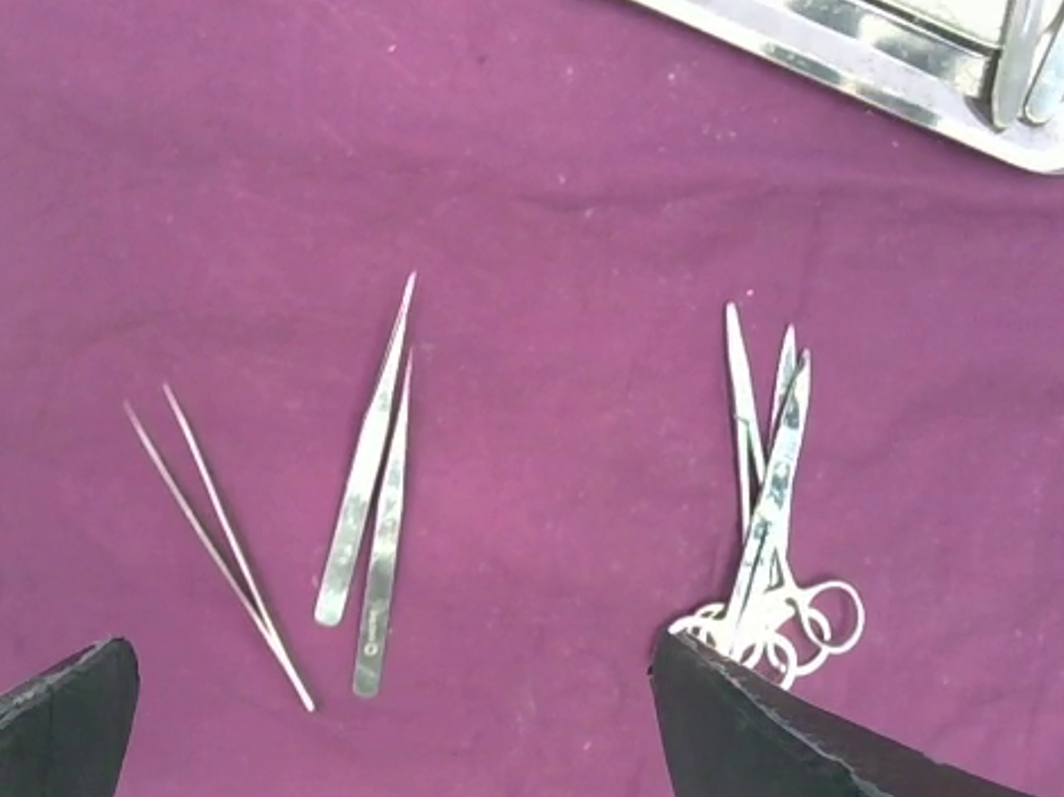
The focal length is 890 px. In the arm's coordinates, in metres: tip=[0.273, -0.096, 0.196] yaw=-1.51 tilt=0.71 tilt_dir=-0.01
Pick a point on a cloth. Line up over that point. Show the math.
Cloth: at (211, 152)
Where the gripper would land: (386, 502)
Error right in the image ≈ -0.060 m
Error up in the image ≈ 0.123 m
Image right, in the arm's axes = (cos(yaw), sin(yaw)) = (cos(-1.51), sin(-1.51)) = (0.061, -0.998)
Image up, in the arm's axes = (-sin(yaw), cos(yaw)) = (0.998, 0.061)
Move = error right * image right + error up * image up = -0.060 * (0.061, -0.998) + 0.123 * (0.998, 0.061) = (0.119, 0.067) m
New position = tip + move = (0.273, -0.096) + (0.119, 0.067) = (0.392, -0.029) m
Length of the move = sqrt(0.119^2 + 0.067^2) = 0.137 m
Already lined up (within 0.02 m)? 0.137 >= 0.02, so no
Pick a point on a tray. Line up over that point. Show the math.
Tray: at (906, 30)
Where the gripper would land: (386, 502)
Error right in the image ≈ 0.190 m
Error up in the image ≈ 0.171 m
Image right, in the arm's axes = (cos(yaw), sin(yaw)) = (cos(-1.51), sin(-1.51)) = (0.061, -0.998)
Image up, in the arm's axes = (-sin(yaw), cos(yaw)) = (0.998, 0.061)
Move = error right * image right + error up * image up = 0.190 * (0.061, -0.998) + 0.171 * (0.998, 0.061) = (0.182, -0.179) m
New position = tip + move = (0.273, -0.096) + (0.182, -0.179) = (0.455, -0.275) m
Length of the move = sqrt(0.182^2 + (-0.179)^2) = 0.255 m
Already lined up (within 0.02 m)? 0.255 >= 0.02, so no
